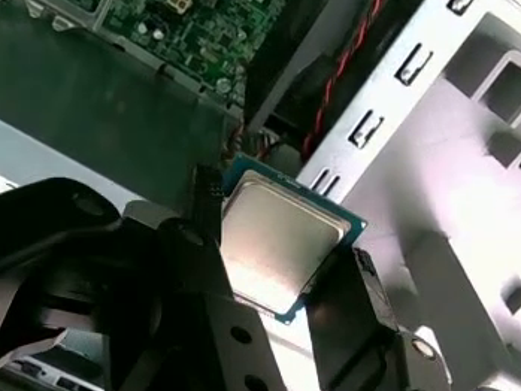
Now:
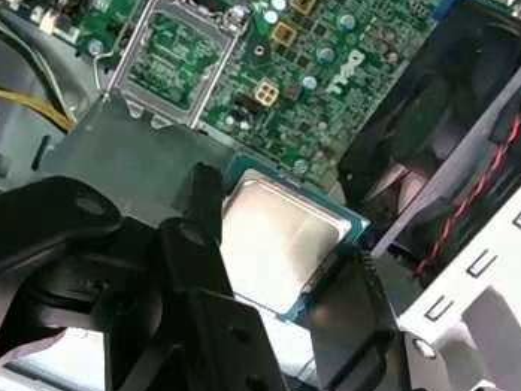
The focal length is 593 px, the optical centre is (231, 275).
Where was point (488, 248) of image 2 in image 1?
[371, 108]
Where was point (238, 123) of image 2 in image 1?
[151, 32]
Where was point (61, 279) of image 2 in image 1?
on the gripper
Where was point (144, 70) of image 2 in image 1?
out of view
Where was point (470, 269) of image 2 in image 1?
[353, 135]
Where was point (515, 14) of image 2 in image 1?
out of view
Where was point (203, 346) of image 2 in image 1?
on the gripper
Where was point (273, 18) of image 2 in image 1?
out of view
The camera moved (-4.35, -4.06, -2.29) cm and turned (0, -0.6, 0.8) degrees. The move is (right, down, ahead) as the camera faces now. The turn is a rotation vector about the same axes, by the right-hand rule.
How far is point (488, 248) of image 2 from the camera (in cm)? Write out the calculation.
In image 1: (371, 108)
Lens distortion: small
Corrected for the turn = (371, 108) rotated by (0, 0.6, -0.8) degrees = (375, 106)
Parallax in y = 106 - 248 = -142 px
Pixels from centre = 106 - 275 = -169 px
Depth = (focal length * move down - pixels from centre * move ahead) / parallax = (593 * (-4.06) - (-169) * (-2.29)) / (-142) = (-2407.58 - 387.01) / (-142) = -2794.59 / (-142) = 19.7 cm
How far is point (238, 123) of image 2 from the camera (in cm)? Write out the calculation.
In image 1: (151, 32)
Lens distortion: small
Corrected for the turn = (151, 32) rotated by (0, 0.6, -0.8) degrees = (154, 33)
Parallax in y = 33 - 123 = -90 px
Pixels from centre = 33 - 275 = -242 px
Depth = (focal length * move down - pixels from centre * move ahead) / parallax = (593 * (-4.06) - (-242) * (-2.29)) / (-90) = (-2407.58 - 554.18) / (-90) = -2961.76 / (-90) = 32.9 cm
